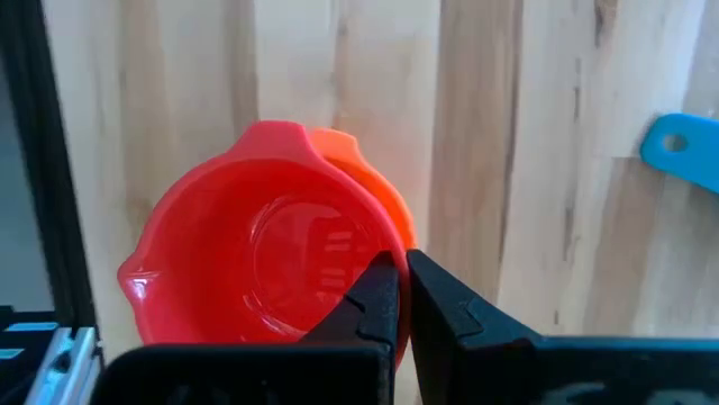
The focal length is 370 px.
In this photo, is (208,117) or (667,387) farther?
(208,117)

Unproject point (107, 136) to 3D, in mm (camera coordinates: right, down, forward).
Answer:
(-129, -33, 180)

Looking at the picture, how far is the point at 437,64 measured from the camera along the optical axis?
181 millimetres

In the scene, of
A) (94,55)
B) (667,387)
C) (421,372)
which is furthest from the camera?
(94,55)

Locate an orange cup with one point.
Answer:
(342, 149)

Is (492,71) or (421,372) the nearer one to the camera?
(421,372)

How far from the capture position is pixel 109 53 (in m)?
0.17

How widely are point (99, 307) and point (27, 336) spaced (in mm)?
46

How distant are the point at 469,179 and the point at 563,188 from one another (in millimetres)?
53

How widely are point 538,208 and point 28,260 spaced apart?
0.28 m

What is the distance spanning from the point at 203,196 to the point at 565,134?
0.18 metres

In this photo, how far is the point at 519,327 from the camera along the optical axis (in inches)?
2.49

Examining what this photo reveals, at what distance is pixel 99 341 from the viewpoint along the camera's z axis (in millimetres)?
206

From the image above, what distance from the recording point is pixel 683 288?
218 mm

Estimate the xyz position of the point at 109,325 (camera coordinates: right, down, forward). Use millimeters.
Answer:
(-145, 69, 204)

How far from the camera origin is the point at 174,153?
0.18m

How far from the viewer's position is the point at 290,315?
13.4 cm

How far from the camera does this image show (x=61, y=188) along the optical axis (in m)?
0.18

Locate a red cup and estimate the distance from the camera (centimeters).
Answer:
(248, 259), 13.3 centimeters
